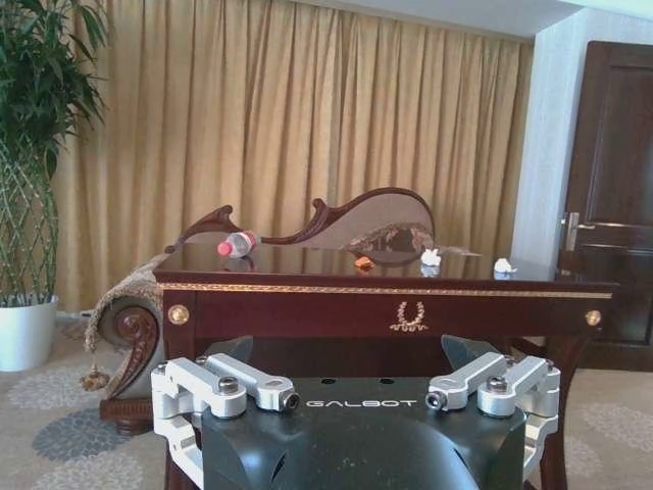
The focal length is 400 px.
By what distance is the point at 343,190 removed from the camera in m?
3.127

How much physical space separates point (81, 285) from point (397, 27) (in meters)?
2.974

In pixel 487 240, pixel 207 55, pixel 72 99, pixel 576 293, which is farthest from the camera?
pixel 487 240

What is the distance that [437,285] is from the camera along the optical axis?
0.982 metres

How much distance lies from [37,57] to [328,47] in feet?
5.928

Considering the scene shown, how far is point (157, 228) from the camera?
2.851 metres

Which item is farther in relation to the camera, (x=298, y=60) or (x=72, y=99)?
(x=298, y=60)

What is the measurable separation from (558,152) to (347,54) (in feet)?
5.381

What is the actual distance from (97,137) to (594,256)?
130.57 inches

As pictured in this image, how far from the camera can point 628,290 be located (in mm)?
2546

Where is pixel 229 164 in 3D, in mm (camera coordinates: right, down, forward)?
(-707, -608, 2869)

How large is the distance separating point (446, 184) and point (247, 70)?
177.4cm

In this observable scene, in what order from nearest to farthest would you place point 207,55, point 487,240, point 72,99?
point 72,99 < point 207,55 < point 487,240

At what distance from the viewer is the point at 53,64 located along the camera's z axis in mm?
1844

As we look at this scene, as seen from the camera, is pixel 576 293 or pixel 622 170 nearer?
pixel 576 293

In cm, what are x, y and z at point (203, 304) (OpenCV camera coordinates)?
(-27.2, 11.9, 87.9)

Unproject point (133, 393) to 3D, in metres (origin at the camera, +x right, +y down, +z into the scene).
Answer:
(-0.758, 0.557, 1.553)

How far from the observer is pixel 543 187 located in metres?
2.742

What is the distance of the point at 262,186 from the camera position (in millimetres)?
2966

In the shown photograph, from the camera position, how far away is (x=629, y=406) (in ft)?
6.977

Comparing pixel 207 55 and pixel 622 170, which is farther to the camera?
pixel 207 55

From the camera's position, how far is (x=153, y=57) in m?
2.680

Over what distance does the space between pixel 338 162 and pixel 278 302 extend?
232.2cm
